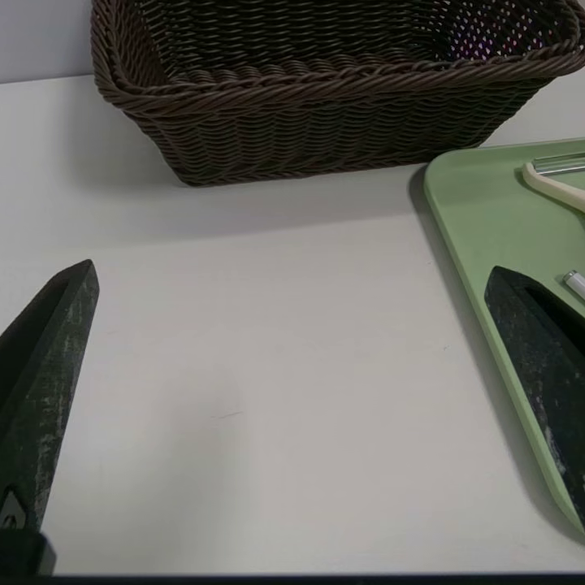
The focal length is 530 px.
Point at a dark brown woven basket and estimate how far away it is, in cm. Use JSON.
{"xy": [348, 89], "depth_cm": 28.8}
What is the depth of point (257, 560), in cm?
24.0
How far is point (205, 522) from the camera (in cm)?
25.1
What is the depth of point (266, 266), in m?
0.34
